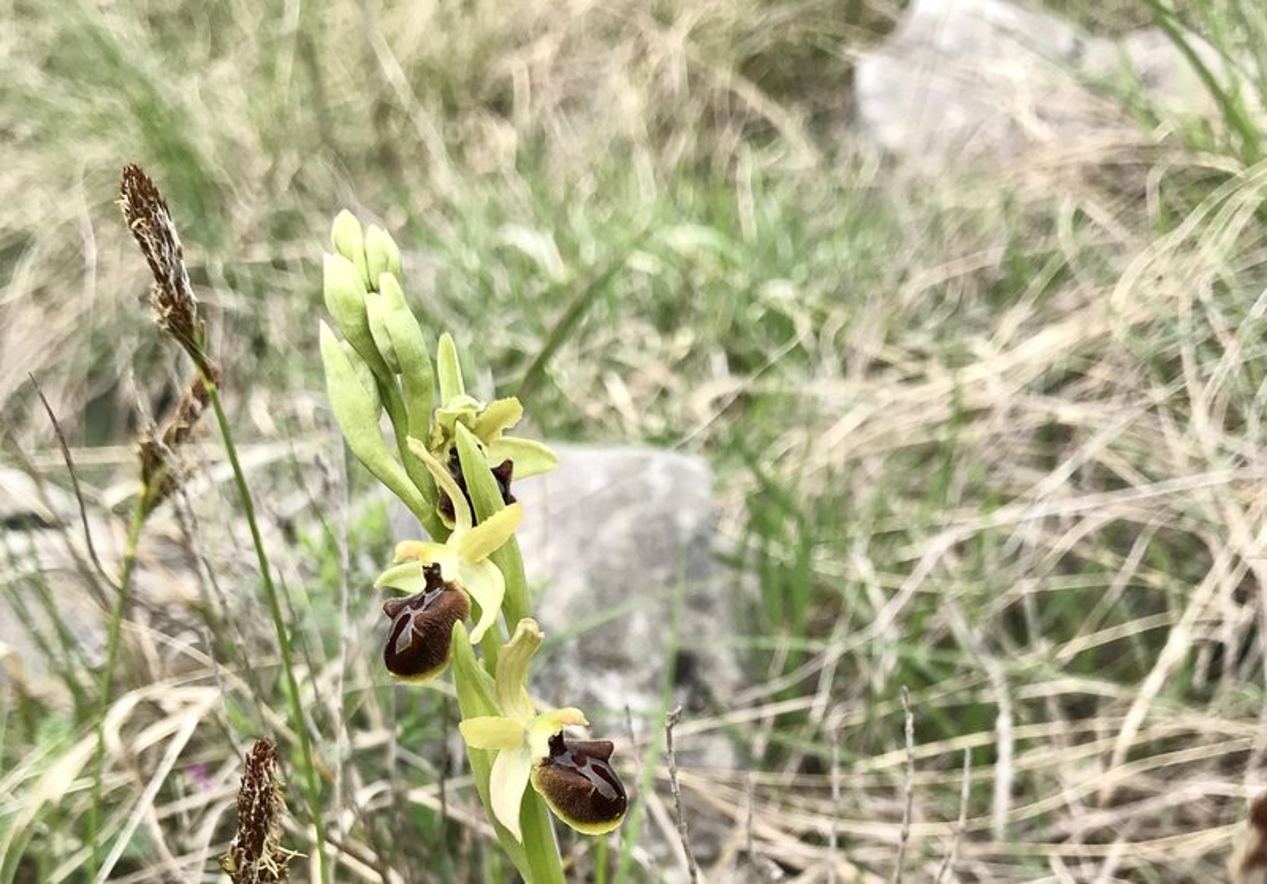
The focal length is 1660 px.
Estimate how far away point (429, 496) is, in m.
0.184
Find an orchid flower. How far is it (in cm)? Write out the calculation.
Position in the image: (542, 751)
Edges: (498, 658), (591, 834)
Span in the image = sqrt((591 - 498)^2 + (834 - 658)^2) = 199 px
Actual span ≈ 2.2 cm
Distance from the camera = focal length * actual span / span in the image = 1660 * 2.2 / 199 = 18.4 cm
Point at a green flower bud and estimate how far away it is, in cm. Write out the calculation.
Position in the image: (363, 419)
Edges: (322, 323), (420, 517)
Span in the image = sqrt((420 - 322)^2 + (517 - 323)^2) = 217 px
Actual span ≈ 2.4 cm
Distance from the camera = focal length * actual span / span in the image = 1660 * 2.4 / 217 = 18.4 cm
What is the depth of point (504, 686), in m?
0.183
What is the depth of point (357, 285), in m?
0.182
